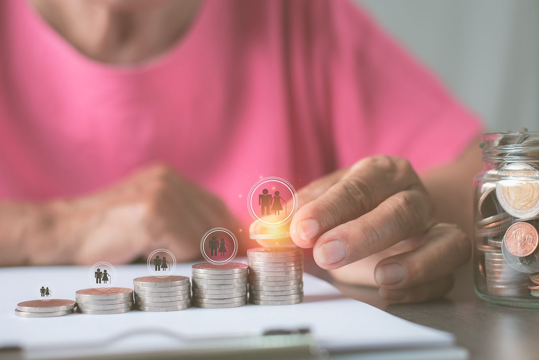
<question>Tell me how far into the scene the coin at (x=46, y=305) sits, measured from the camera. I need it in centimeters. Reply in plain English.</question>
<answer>I'd estimate 31.3 cm.</answer>
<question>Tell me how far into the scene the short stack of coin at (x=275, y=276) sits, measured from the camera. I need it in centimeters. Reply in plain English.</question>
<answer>I'd estimate 32.5 cm.</answer>
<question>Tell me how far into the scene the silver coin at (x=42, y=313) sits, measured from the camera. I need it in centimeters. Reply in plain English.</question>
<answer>I'd estimate 30.9 cm.</answer>
